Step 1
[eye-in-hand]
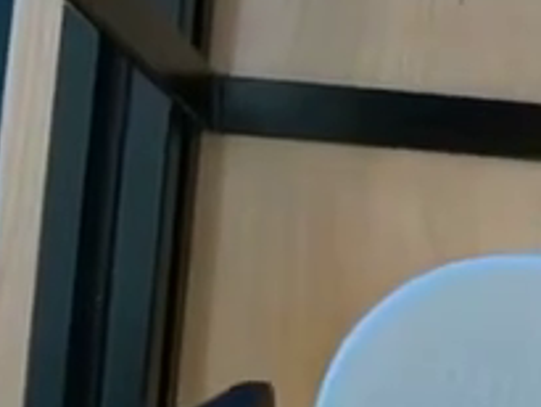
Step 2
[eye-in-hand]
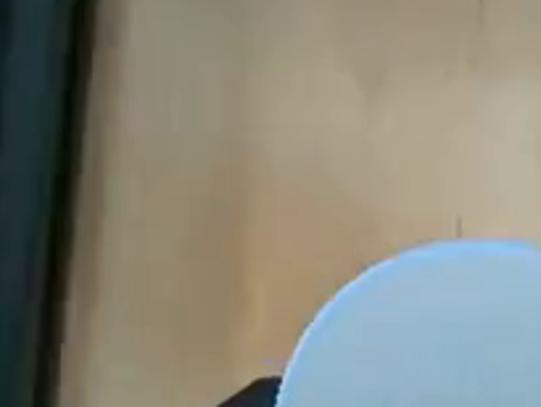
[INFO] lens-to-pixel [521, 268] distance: 90 mm.
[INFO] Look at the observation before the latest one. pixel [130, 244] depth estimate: 148 mm.
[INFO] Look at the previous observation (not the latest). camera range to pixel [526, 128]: 155 mm.
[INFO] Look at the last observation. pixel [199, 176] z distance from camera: 159 mm.
